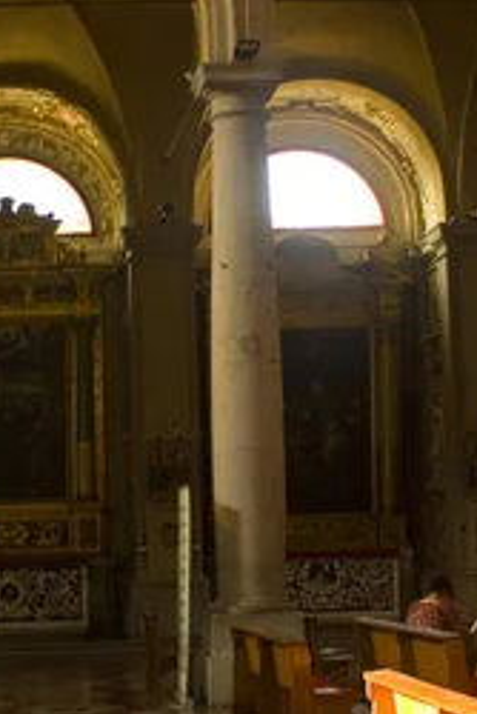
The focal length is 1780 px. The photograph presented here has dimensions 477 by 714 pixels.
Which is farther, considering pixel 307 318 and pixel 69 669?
pixel 307 318

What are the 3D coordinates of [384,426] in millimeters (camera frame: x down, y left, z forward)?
(851, -1771, 21898)

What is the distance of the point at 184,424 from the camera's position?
19.8m

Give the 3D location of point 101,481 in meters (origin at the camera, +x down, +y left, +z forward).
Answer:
(1.50, 1.65, 21.40)

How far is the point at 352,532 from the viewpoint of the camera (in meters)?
21.7

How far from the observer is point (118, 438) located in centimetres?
2158

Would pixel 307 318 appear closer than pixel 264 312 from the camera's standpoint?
No

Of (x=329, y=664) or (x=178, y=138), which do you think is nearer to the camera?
(x=329, y=664)

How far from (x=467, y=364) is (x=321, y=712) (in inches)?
395

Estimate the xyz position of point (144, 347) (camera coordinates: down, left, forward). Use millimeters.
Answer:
(-113, 1065, 20072)

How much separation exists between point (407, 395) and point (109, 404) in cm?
369

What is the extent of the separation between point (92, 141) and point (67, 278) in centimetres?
187

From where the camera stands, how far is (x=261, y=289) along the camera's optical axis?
1363 cm

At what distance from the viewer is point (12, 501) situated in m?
21.3

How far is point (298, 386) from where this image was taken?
72.2 feet

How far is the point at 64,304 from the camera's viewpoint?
2159cm

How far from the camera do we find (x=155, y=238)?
20232 millimetres

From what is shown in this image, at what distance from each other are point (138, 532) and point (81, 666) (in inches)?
99.2

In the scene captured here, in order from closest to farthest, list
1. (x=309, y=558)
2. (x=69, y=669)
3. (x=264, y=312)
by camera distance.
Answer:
(x=264, y=312) < (x=69, y=669) < (x=309, y=558)

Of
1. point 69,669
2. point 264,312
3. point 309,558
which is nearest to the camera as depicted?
point 264,312

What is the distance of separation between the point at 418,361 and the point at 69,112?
532 centimetres

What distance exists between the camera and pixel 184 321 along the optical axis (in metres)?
20.2

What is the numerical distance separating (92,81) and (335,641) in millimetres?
7062
